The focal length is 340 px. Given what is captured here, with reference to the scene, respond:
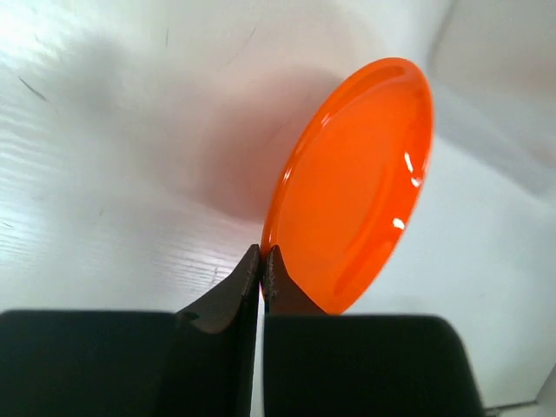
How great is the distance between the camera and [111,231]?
19.7cm

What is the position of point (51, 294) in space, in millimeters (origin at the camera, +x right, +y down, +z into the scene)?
(-129, 47, 192)

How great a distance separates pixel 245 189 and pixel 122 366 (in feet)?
0.656

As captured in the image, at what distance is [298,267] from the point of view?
0.188m

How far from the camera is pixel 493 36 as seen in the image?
8.39 inches

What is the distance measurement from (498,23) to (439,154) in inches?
4.69

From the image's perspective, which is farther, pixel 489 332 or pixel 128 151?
pixel 489 332

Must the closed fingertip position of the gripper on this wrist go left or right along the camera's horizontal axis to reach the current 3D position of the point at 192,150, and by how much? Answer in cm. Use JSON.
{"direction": "left", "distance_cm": 4.5}

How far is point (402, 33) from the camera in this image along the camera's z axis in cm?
24.8

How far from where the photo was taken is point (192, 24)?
0.182 metres

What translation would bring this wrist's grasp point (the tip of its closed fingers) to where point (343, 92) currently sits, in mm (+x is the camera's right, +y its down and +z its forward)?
(36, -71, 6)

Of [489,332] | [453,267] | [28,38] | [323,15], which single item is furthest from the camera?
[489,332]

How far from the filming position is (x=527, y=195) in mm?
412

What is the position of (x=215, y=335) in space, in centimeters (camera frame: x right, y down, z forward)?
(-0.8, 1.6, 4.3)

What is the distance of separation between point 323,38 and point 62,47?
149 mm

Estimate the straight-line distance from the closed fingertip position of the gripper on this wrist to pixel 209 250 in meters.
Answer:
0.091

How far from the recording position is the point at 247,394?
6.9cm

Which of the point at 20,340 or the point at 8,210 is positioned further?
the point at 8,210

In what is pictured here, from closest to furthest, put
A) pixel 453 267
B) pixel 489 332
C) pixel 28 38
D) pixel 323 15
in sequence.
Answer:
pixel 28 38 < pixel 323 15 < pixel 453 267 < pixel 489 332

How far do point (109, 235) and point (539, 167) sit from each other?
46.5 cm

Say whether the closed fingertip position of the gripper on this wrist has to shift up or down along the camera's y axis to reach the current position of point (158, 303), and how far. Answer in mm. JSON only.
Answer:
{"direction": "down", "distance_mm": 44}

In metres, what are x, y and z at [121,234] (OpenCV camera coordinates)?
(-0.092, 0.013, 0.200)

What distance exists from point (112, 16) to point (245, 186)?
0.116 meters

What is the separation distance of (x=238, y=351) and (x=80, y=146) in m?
0.168

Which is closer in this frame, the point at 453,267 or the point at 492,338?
the point at 453,267

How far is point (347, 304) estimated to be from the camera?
0.730ft

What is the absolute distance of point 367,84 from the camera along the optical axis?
0.547 feet
